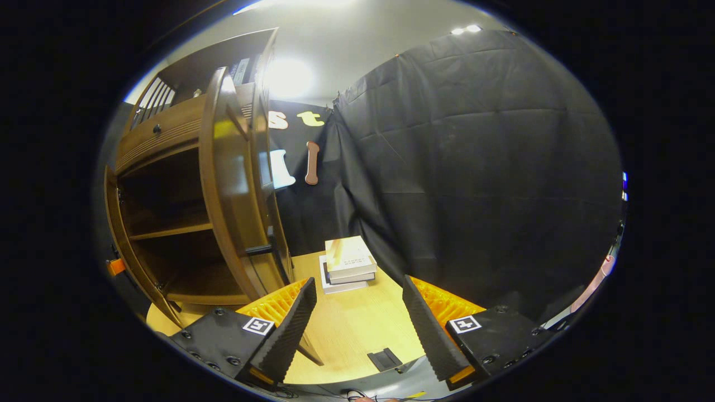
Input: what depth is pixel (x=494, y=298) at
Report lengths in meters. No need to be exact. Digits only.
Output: 0.52
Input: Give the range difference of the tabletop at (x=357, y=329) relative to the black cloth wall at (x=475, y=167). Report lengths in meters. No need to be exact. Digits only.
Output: -0.15
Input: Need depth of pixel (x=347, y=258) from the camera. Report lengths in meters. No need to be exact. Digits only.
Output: 0.62
